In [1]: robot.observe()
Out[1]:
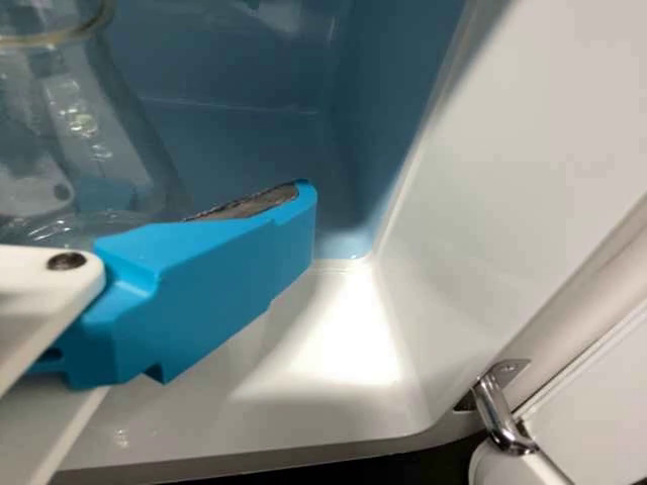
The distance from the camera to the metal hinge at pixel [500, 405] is 0.136 meters.
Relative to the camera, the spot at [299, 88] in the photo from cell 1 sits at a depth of 0.273 meters.
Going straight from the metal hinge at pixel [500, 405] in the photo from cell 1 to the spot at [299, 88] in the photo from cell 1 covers 0.211 meters.
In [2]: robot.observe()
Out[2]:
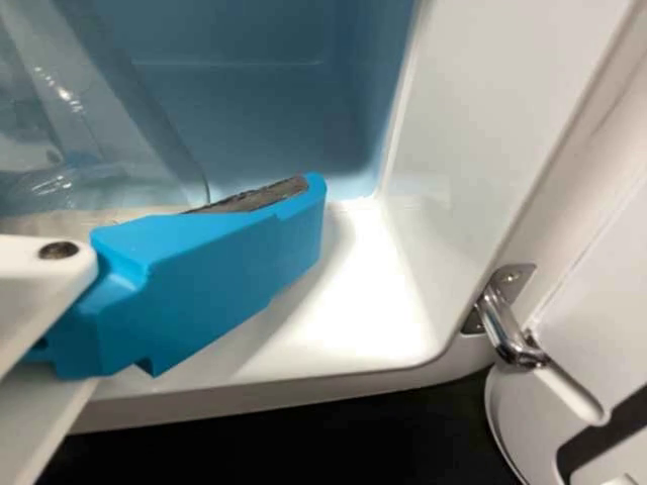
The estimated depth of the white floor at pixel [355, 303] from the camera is 0.163 meters.
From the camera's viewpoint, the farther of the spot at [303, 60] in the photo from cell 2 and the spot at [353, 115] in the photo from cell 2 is the spot at [303, 60] in the photo from cell 2.
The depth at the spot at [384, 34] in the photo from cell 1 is 0.201 meters.
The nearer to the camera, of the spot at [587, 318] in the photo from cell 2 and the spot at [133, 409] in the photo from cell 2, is the spot at [587, 318] in the photo from cell 2.
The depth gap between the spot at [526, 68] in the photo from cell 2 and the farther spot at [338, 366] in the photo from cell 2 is 0.053 meters.
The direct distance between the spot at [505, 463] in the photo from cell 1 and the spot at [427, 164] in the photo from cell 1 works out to 0.103 meters.
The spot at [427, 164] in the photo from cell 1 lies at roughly 0.162 meters from the camera.
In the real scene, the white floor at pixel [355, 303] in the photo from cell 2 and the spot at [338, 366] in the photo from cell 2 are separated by 0.025 meters, point to point.
